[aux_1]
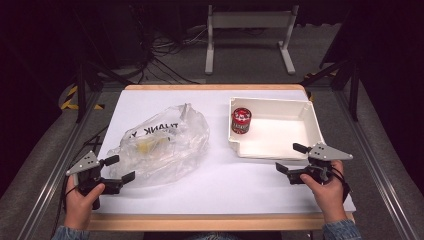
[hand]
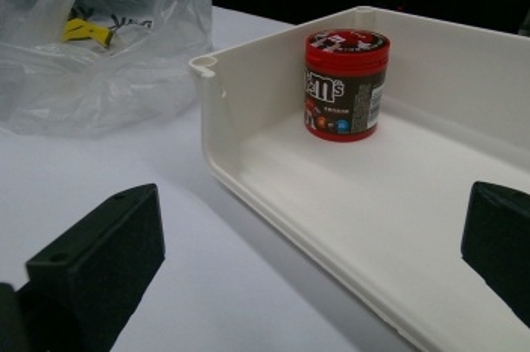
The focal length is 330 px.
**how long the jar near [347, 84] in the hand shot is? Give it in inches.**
3.5

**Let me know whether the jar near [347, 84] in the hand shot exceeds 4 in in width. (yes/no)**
no

